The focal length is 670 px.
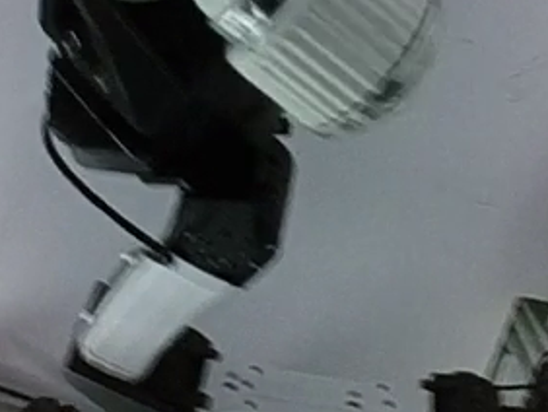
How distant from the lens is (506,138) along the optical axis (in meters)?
0.668

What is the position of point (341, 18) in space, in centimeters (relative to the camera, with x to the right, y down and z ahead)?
(2.5, -7.0, 24.2)

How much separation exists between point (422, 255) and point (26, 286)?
0.468 meters

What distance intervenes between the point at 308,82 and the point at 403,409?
39.1 cm

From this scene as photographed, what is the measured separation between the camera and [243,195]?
1.182 feet

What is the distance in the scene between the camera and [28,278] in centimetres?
77.4

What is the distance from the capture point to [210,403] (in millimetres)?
544

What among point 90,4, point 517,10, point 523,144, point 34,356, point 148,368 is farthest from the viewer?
point 34,356

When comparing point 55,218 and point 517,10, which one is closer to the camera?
point 517,10

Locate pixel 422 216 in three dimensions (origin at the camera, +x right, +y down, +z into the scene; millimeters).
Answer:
(159, 13, 708)

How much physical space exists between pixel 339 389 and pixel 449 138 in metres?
0.283

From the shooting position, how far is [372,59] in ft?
0.808

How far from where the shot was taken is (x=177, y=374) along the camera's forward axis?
1.799 feet

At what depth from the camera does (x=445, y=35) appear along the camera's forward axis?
0.637 m

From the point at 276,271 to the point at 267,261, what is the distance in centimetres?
36.2

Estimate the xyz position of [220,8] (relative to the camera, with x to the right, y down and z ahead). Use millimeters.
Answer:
(-21, -73, 243)

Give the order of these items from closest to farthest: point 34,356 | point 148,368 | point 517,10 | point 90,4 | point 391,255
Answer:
point 90,4, point 148,368, point 517,10, point 391,255, point 34,356

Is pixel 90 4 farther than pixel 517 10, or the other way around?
pixel 517 10

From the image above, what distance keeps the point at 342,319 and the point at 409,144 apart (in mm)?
219

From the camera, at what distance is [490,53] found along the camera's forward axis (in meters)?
0.638

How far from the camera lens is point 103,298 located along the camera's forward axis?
48.3 centimetres

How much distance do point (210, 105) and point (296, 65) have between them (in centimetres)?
5.4

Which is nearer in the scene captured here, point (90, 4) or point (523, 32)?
point (90, 4)
